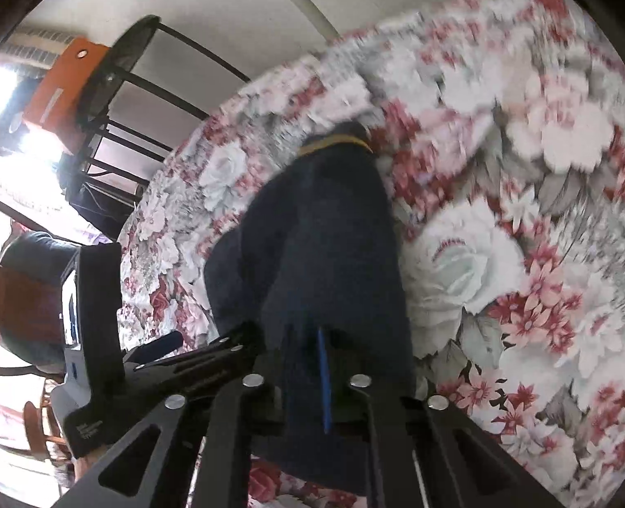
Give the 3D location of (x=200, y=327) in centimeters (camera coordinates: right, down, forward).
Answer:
(-13.9, 9.0, 28.4)

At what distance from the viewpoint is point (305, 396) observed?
0.438ft

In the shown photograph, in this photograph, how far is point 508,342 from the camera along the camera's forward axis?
10.6 cm

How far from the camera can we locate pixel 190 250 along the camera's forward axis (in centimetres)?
32.2

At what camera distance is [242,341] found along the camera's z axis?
16.8cm

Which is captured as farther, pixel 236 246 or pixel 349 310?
pixel 236 246

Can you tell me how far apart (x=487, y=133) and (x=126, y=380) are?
0.28 m

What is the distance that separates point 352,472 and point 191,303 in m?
0.28

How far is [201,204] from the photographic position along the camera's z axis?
34.8 centimetres

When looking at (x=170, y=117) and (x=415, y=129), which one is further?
(x=170, y=117)

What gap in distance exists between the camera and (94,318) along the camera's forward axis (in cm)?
9.0

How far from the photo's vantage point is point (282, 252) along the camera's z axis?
0.18 meters

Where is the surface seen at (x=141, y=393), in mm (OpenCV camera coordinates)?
(-86, 69, 92)

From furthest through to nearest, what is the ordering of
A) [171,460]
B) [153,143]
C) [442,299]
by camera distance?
[153,143] > [442,299] > [171,460]

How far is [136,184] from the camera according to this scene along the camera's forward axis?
3.298ft

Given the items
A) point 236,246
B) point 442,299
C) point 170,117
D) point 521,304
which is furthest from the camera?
point 170,117

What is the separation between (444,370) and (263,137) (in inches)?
11.60

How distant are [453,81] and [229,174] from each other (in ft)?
0.94

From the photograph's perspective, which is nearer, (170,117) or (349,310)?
(349,310)

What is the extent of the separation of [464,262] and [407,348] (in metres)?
0.06

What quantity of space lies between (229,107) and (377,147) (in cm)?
27.7

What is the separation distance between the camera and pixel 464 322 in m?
0.13

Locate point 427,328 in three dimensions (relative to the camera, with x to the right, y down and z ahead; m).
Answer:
(0.072, 0.046, 0.143)
